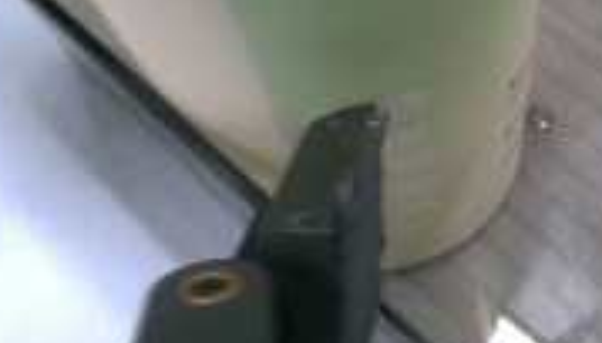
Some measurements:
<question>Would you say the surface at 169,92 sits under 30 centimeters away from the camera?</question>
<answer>yes</answer>
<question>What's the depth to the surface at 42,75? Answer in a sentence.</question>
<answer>Along the camera's viewing axis, the surface at 42,75 is 23.9 centimeters out.</answer>
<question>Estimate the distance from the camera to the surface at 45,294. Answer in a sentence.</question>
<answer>Along the camera's viewing axis, the surface at 45,294 is 20.7 centimeters out.</answer>
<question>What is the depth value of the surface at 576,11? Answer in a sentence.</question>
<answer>The range from the camera to the surface at 576,11 is 20.7 centimeters.</answer>
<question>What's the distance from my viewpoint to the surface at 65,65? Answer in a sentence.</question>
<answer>The depth of the surface at 65,65 is 23.9 centimeters.</answer>
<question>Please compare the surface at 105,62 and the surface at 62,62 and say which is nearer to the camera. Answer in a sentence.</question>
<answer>For the surface at 105,62 versus the surface at 62,62, closer to the camera is the surface at 105,62.</answer>
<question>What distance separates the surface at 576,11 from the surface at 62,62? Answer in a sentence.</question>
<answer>In the real scene, the surface at 576,11 and the surface at 62,62 are separated by 15.8 centimeters, point to point.</answer>
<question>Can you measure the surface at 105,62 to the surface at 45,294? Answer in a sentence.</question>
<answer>Taking depth into account, the surface at 105,62 and the surface at 45,294 are 9.1 centimeters apart.</answer>
